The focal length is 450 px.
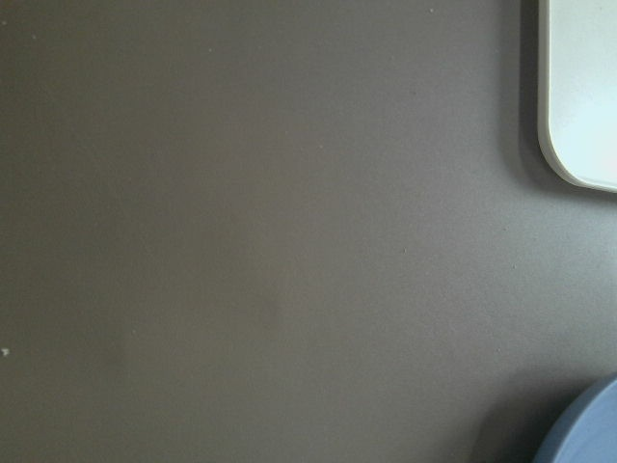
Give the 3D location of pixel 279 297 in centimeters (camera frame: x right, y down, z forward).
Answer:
(-1.5, 3.1, 21.8)

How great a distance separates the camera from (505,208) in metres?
0.27

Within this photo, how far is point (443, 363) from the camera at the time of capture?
0.25m

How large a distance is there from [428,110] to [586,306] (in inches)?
6.47

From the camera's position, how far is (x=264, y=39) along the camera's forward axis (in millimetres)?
225

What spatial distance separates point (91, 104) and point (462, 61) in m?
0.20

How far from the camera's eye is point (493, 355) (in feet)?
0.85

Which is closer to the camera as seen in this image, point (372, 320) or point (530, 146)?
point (372, 320)

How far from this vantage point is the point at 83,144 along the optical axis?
193 millimetres

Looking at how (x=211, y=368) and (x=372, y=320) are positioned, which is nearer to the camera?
(x=211, y=368)

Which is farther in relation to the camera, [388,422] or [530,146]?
[530,146]

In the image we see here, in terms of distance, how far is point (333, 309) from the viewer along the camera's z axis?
0.23 metres

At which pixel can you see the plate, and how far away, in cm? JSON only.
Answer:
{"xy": [594, 428], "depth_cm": 26.8}

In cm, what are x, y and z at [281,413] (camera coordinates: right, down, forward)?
(-1.3, 8.6, 21.5)

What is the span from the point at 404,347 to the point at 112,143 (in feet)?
0.58

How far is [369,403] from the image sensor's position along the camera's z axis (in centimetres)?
23.1

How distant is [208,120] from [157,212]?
0.05 metres

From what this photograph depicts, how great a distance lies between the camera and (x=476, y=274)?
10.23 inches
